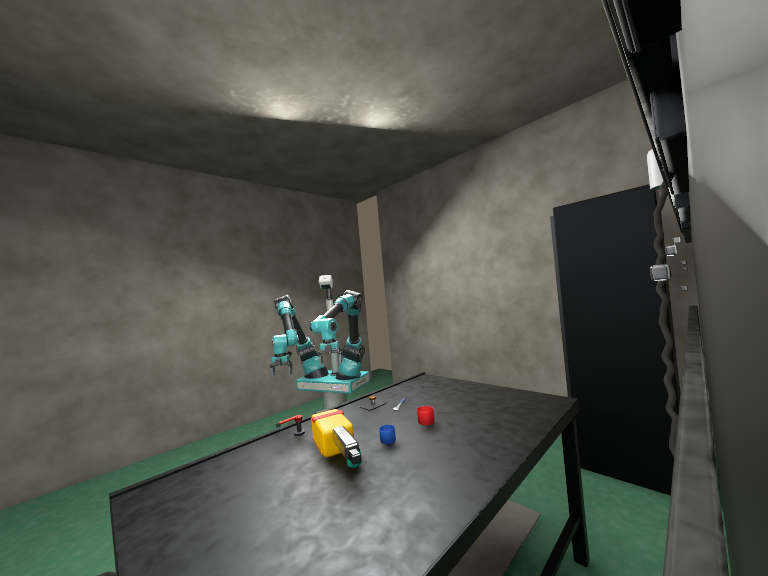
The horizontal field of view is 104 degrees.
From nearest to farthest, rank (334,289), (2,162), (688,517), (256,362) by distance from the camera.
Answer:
(688,517) → (2,162) → (256,362) → (334,289)

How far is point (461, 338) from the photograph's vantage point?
12.221 feet

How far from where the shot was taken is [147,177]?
10.311ft

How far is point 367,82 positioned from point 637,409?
2951 mm

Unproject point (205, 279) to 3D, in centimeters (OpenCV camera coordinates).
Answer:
(-203.9, -9.7, 344.4)

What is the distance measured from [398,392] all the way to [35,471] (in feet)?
10.249

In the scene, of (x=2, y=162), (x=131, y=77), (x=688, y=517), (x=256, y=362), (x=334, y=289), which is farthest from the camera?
(x=334, y=289)

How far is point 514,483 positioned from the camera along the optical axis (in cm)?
99.7

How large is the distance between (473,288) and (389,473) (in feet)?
9.185

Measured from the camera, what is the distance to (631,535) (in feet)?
5.323

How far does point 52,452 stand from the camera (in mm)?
2548

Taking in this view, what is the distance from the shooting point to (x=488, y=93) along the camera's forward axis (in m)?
2.513

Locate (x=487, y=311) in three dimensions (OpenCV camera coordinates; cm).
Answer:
(118.9, 27.0, 346.4)

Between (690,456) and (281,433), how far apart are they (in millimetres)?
1494

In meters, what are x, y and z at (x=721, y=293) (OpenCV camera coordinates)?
(0.117, 0.002, 0.105)

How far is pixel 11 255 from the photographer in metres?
2.475

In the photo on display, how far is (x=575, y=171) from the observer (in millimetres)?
2780

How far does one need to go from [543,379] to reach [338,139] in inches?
125.75

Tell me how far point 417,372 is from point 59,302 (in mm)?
3842

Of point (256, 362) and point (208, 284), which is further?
point (256, 362)

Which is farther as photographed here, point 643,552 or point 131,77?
point 131,77

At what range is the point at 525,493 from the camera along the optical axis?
2.016 m
